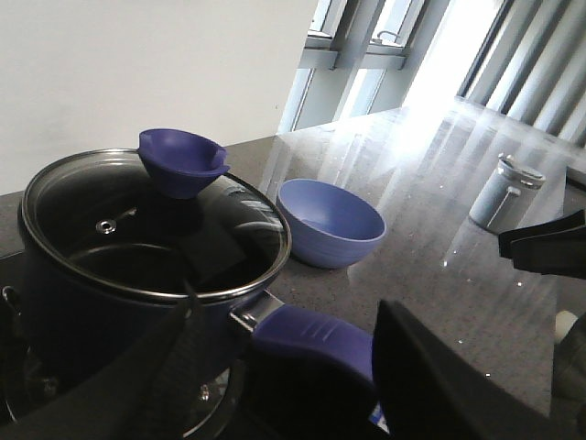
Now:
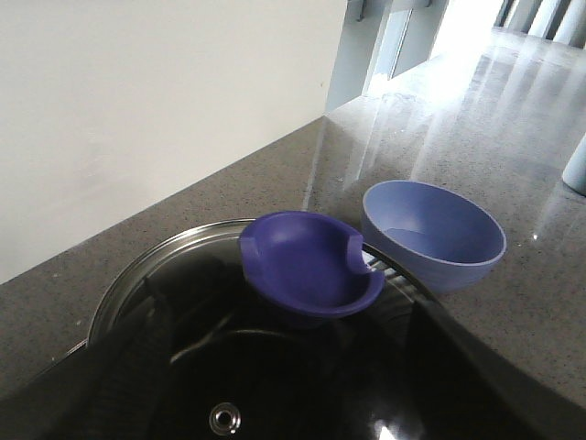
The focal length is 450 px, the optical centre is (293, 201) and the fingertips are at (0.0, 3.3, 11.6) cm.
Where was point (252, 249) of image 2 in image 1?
[148, 139]
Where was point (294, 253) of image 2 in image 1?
[179, 154]
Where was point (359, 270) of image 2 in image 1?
[213, 163]
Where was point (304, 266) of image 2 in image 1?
[182, 160]
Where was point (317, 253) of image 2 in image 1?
[193, 156]
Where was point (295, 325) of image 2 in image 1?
[165, 192]
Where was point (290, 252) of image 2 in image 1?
[175, 152]
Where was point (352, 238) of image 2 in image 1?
[219, 152]
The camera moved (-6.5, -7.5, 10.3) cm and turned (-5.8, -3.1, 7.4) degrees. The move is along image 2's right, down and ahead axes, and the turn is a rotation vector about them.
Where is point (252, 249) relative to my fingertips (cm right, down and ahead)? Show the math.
In image 1: (148, 139)
Lens distortion: small
Corrected for the turn = (148, 139) rotated by (5.8, 3.1, -7.4) degrees = (163, 111)
Shift in y = 111 - 249 = -138 px
Pixels from centre = 111 - 201 = -90 px
Depth = (focal length * move down - pixels from centre * move ahead) / shift = (450 * (-7.5) - (-90) * 10.3) / (-138) = (-3375 - (-927)) / (-138) = -2448 / (-138) = 17.7 cm
Right of the camera = (x - centre x) * depth / focal length = (252 - 293) * 17.7 / 450 = -1.6 cm
Down from the camera = (y - centre y) * depth / focal length = (249 - 201) * 17.7 / 450 = 1.9 cm
From the fingertips = (right, down, depth) - fingertips = (-1.6, 1.9, 17.7) - (0.0, 3.3, 11.6) = (-1.6, -1.4, 6.1) cm
Would closing now pinch that exact spot? no
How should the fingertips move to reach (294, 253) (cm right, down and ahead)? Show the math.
In image 1: (179, 154)
Lens distortion: small
Corrected for the turn = (179, 154) rotated by (5.8, 3.1, -7.4) degrees = (195, 122)
Shift in y = 122 - 253 = -131 px
Pixels from centre = 122 - 201 = -79 px
Depth = (focal length * move down - pixels from centre * move ahead) / shift = (450 * (-7.5) - (-79) * 10.3) / (-131) = (-3375 - (-813.7)) / (-131) = -2561.3 / (-131) = 19.6 cm
Right of the camera = (x - centre x) * depth / focal length = (294 - 293) * 19.6 / 450 = 0.0 cm
Down from the camera = (y - centre y) * depth / focal length = (253 - 201) * 19.6 / 450 = 2.3 cm
From the fingertips = (right, down, depth) - fingertips = (0.0, 2.3, 19.6) - (0.0, 3.3, 11.6) = (0.0, -1.0, 8.0) cm
Would closing now pinch that exact spot? no
